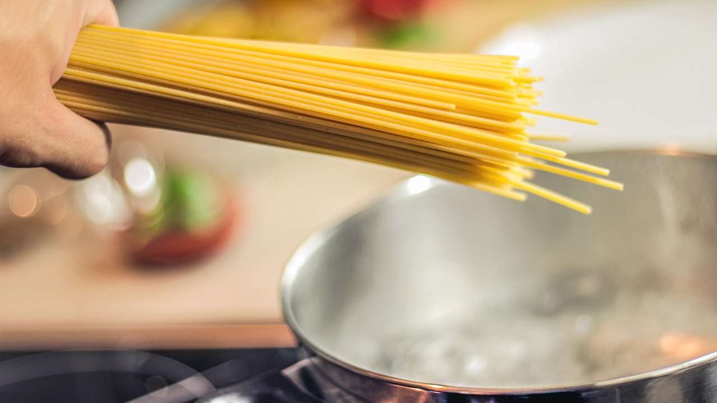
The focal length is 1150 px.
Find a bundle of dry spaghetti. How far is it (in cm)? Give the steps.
Pixel: (330, 103)
Opposite edges: (71, 64), (618, 185)
Apparent size = √((618 − 71)² + (185 − 64)²) = 560 px
Physical size ≈ 18.6 cm
Depth = focal length × physical size / apparent size = 1150 × 18.6 / 560 = 38.2 cm
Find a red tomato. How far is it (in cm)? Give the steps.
Pixel: (189, 242)
Opposite edges: (138, 262), (238, 220)
Apparent size = √((238 − 138)² + (262 − 220)²) = 108 px
Physical size ≈ 7.0 cm
Depth = focal length × physical size / apparent size = 1150 × 7.0 / 108 = 74.5 cm
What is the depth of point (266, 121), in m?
0.388
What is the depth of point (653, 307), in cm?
48.5
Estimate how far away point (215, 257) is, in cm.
75.6
